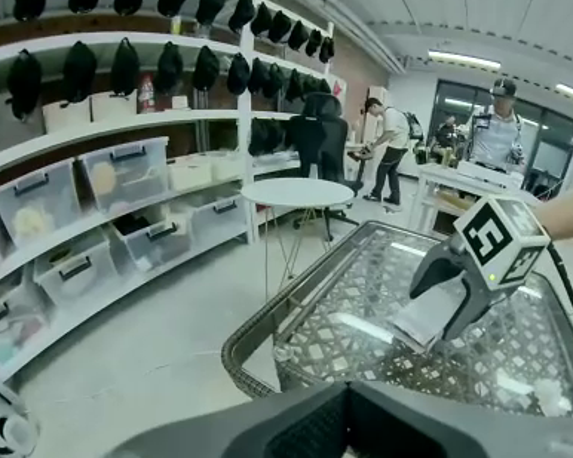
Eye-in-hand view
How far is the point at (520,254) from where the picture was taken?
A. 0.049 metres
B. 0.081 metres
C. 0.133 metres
C
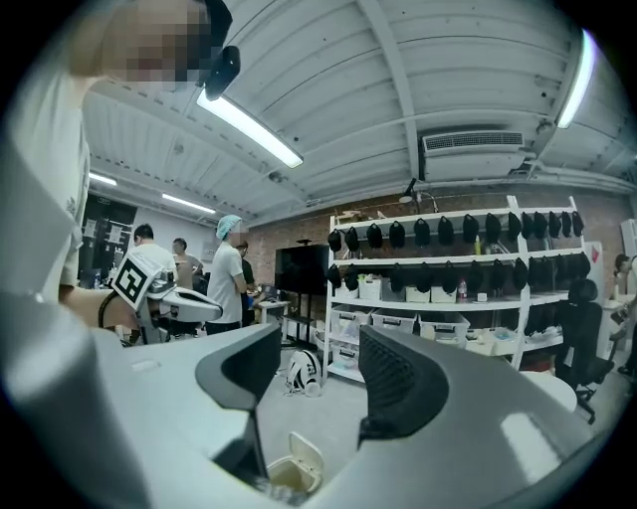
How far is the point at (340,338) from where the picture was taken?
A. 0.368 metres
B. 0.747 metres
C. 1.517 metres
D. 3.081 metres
C
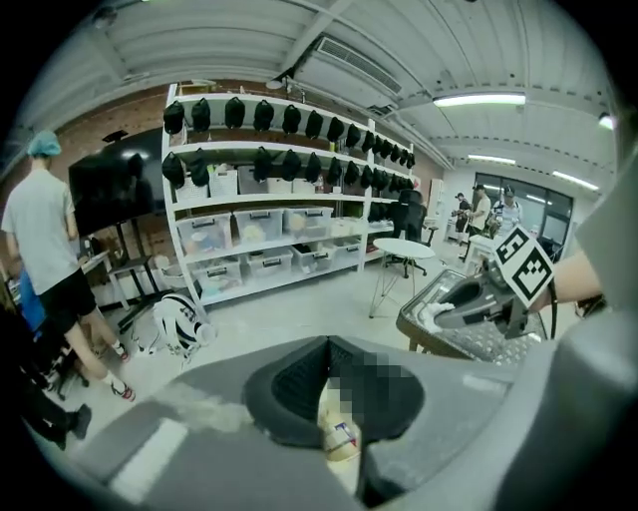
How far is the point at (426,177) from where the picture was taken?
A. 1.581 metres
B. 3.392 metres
B
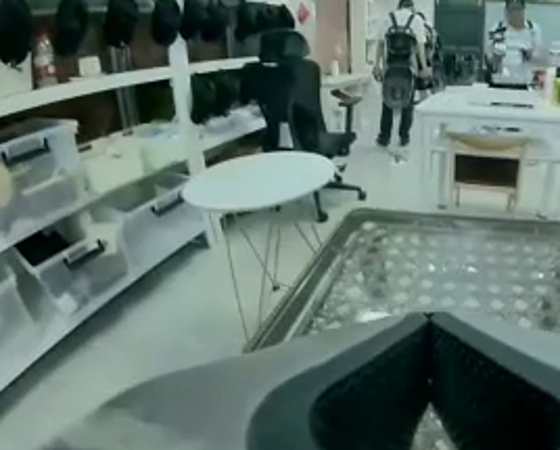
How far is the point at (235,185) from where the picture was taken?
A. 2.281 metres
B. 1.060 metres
B
